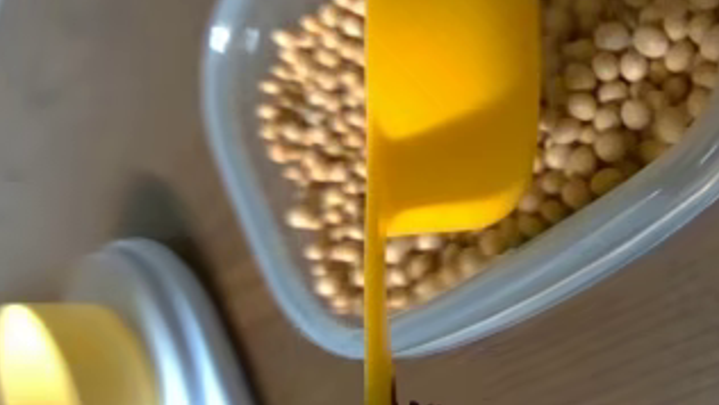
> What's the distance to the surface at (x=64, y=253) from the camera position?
54.9 cm
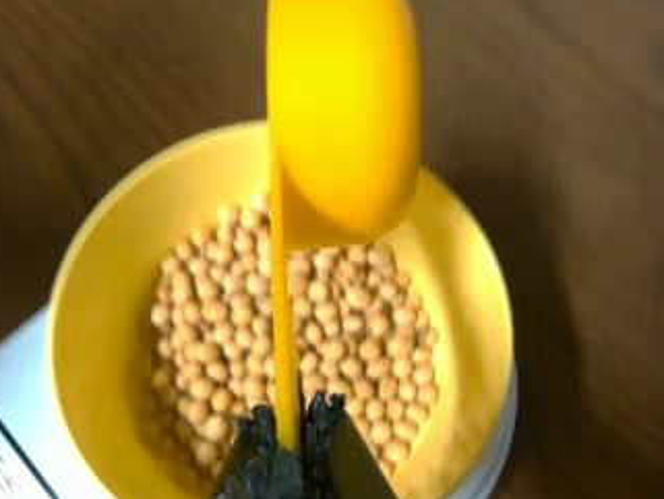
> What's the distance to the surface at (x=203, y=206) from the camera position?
21.0 cm
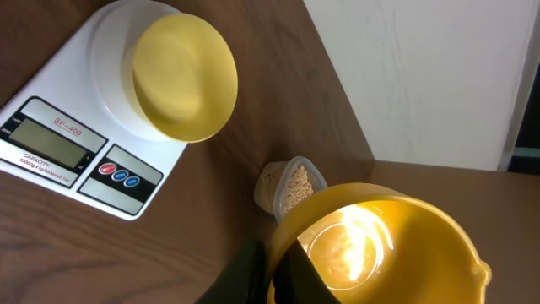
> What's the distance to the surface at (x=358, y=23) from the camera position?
53.8 cm
